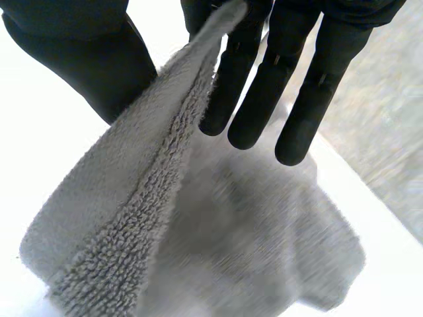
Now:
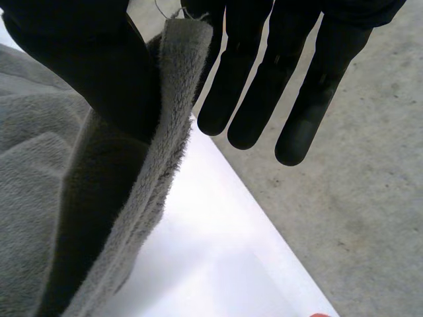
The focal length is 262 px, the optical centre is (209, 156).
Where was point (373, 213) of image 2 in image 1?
out of view
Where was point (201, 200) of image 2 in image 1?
[398, 269]
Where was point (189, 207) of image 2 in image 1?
[392, 279]
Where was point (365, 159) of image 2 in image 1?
out of view
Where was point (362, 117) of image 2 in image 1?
out of view
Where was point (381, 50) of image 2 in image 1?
out of view
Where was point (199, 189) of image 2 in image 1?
[388, 254]
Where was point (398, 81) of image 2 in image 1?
out of view
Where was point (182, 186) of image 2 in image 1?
[374, 249]
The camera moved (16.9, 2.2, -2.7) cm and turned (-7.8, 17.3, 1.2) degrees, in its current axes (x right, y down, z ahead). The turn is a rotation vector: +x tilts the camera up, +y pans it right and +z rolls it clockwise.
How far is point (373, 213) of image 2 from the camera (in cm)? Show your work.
Match in image 1: out of view, so can't triangulate
Estimated depth ≈ 56.0 cm
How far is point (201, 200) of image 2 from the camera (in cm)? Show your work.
Match in image 1: (398, 269)
Lens distortion: small
With the camera's turn undone = (398, 269) rotated by (7.8, -17.3, -1.2) degrees = (293, 214)
Disparity in x = 293 − 201 = 92 px
Pixels from centre = 293 − 209 = 84 px
Depth = (focal length × move right − pixels from centre × move ahead) ÷ disparity = (262 × 16.9 − 84 × (-2.7)) ÷ 92 = (4427.8 − (-226.8)) ÷ 92 = 4654.6 ÷ 92 = 50.6 cm
